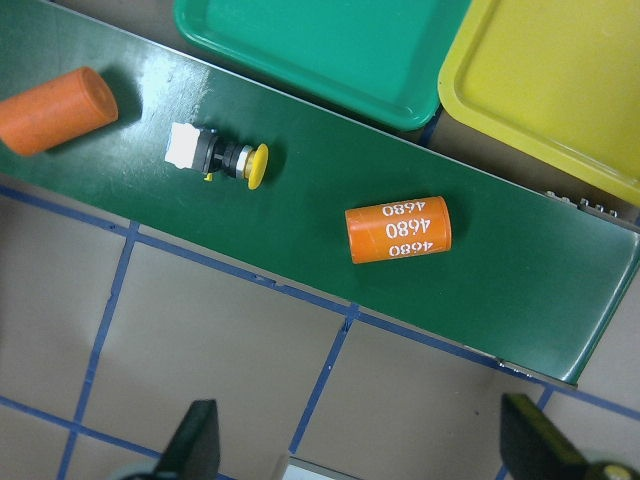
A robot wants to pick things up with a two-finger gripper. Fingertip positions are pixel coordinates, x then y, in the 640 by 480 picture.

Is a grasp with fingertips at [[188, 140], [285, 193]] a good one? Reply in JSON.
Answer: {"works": false, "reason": "finger_hits_object"}

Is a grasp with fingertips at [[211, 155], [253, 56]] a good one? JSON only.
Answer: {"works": false, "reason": "finger_hits_object"}

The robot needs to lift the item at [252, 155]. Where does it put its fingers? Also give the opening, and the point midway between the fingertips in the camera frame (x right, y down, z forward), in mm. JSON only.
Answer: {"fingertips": [[168, 132], [268, 180]], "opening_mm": 90, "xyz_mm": [-85, -69, 384]}

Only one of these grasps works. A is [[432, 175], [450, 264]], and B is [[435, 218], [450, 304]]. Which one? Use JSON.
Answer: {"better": "A", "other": "finger_hits_object"}

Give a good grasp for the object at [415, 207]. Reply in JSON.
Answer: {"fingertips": [[391, 188], [400, 265]]}

